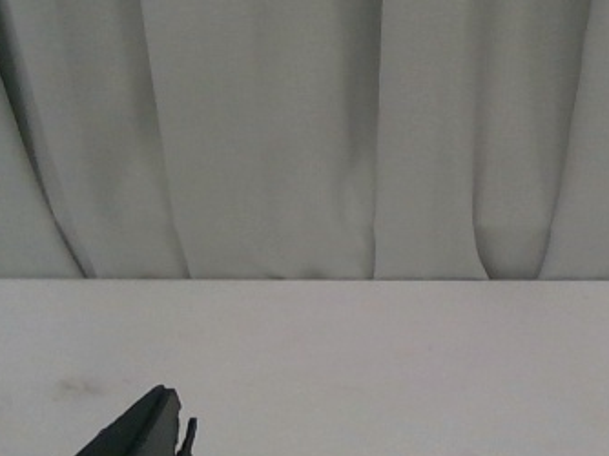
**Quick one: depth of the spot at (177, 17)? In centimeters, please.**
43.1 cm

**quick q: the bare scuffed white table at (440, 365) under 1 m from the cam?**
Yep

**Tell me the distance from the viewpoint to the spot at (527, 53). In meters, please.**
0.436 m

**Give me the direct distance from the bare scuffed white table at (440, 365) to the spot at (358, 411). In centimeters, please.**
6.8 cm

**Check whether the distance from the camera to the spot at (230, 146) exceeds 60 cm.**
Nope

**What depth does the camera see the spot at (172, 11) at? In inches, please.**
16.9 in

